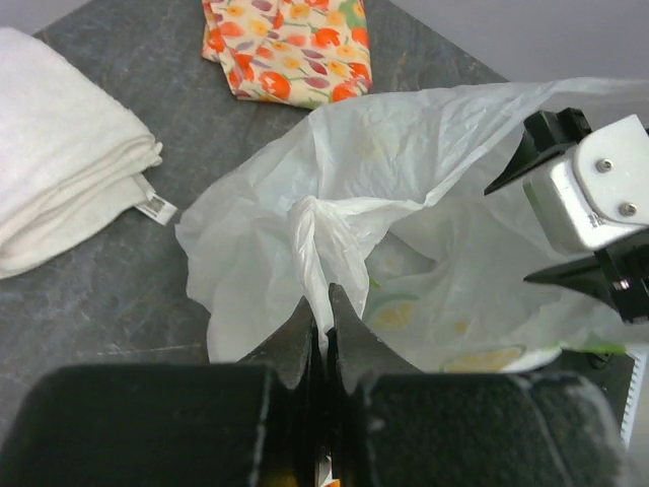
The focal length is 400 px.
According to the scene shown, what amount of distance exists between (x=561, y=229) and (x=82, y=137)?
429 millimetres

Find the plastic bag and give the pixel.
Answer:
[436, 193]

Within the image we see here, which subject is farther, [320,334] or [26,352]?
[26,352]

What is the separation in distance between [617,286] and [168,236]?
39.4 cm

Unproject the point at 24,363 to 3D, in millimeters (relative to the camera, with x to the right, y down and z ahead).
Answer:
(-275, 107, 354)

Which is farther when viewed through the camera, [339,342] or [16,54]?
[16,54]

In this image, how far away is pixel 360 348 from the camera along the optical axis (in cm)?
8.8

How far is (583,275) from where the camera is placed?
268mm

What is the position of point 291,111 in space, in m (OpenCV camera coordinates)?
(-0.051, -0.178, 0.528)

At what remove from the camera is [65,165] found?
1.240ft

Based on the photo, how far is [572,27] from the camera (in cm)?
58.9

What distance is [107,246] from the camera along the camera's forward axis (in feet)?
1.339

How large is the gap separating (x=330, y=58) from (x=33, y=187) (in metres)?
0.381

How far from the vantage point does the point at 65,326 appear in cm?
37.2

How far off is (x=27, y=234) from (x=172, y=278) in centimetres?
13.4

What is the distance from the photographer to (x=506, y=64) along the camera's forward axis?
0.675 metres

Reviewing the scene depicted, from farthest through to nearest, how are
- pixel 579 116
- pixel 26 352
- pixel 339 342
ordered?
pixel 26 352
pixel 579 116
pixel 339 342

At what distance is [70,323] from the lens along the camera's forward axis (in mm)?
374
